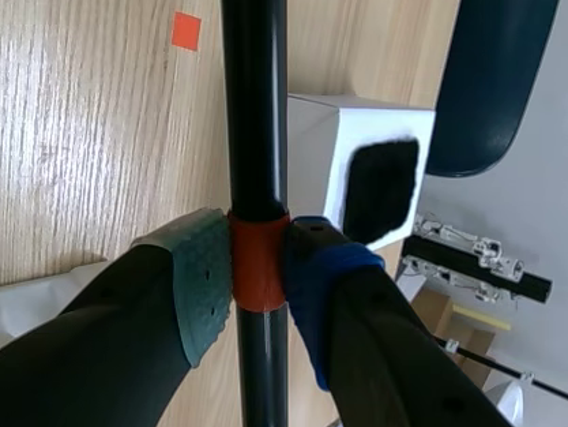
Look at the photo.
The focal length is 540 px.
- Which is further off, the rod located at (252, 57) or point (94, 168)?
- Point (94, 168) is more distant.
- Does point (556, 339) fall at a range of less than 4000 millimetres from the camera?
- Yes.
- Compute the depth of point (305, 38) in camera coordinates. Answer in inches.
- About 15.8 inches from the camera.
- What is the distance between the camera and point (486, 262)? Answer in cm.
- Estimated at 173.3 centimetres.
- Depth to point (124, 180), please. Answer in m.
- Roughly 0.313 metres.
